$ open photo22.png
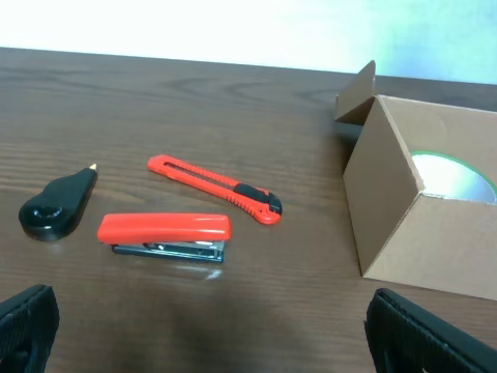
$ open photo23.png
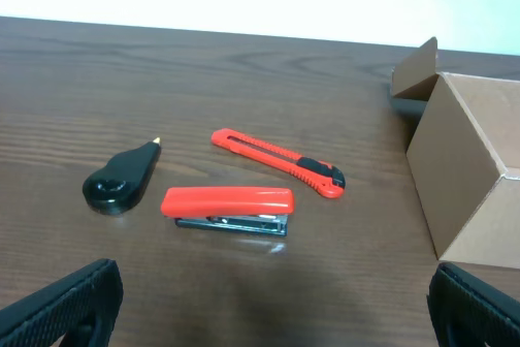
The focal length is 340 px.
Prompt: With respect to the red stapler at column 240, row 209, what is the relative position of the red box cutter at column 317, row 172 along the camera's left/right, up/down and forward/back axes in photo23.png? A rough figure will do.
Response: right: 0.07m, up: 0.03m, forward: 0.06m

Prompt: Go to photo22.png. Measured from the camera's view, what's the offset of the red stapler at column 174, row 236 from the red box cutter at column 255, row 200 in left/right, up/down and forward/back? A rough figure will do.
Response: left: 0.07m, down: 0.03m, back: 0.06m

